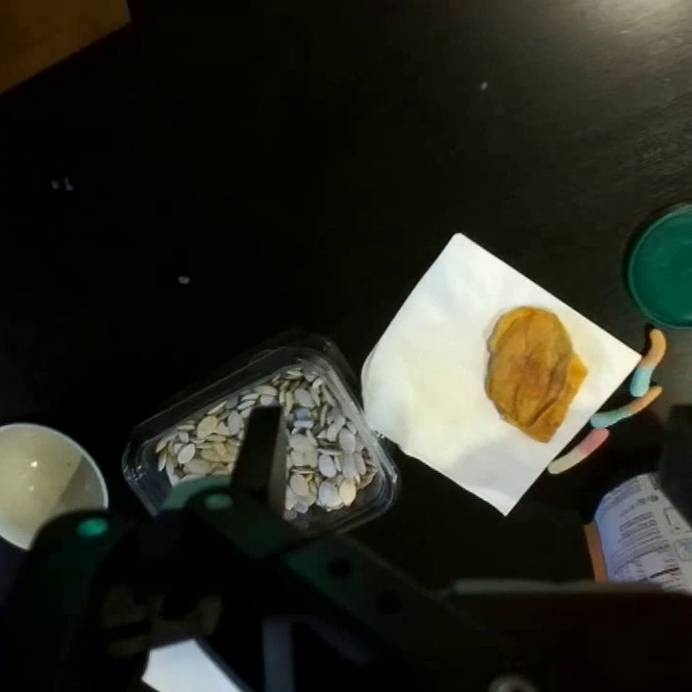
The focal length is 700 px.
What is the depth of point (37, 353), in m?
0.588
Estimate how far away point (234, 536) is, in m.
0.106
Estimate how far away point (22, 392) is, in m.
0.603
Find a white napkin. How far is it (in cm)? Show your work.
Position in the image: (429, 407)
Endpoints: (395, 316), (572, 437)
Span in pixels = sqrt((572 - 395)**2 + (437 - 316)**2) = 214 px
Actual span ~ 16.6 cm
Depth = focal length * actual span / span in pixels = 700 * 16.6 / 214 = 54.3 cm
